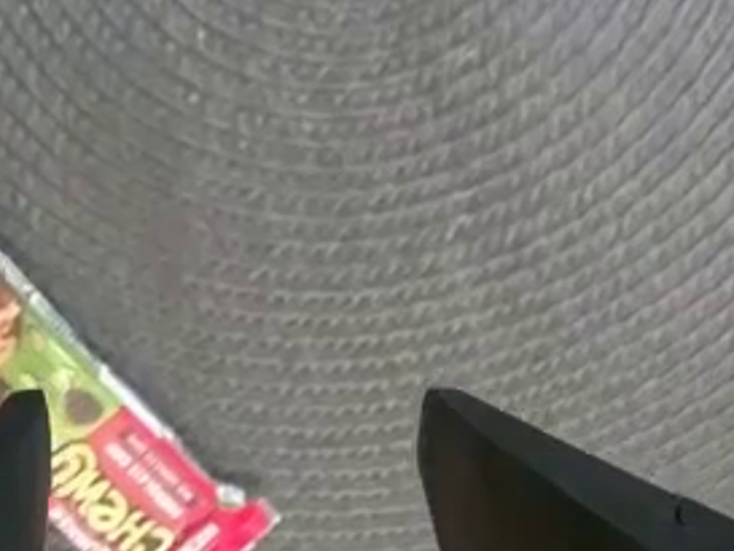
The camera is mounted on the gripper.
1. Quick one: how much further out is the point at (x=208, y=541) than the point at (x=555, y=447) (inches)?
3.8 inches
2. Tell me the distance from the viewpoint to the point at (x=143, y=501). (Unit: inches)
7.1 inches
3. Need depth of the point at (x=401, y=73) from the camera. (Unit: inches)
7.1 inches
4. Where along the depth axis is the point at (x=547, y=138), counting from the camera (inches)?
7.6 inches
5. Tell me the distance from the viewpoint to the point at (x=539, y=520). (Unit: inches)
3.3 inches
6. From this vantage point, how far off is the point at (x=143, y=71) (inches)?
6.7 inches
7. Kindly provide the distance between the point at (x=208, y=541) and the point at (x=539, y=520). (Unit: inches)
4.8 inches
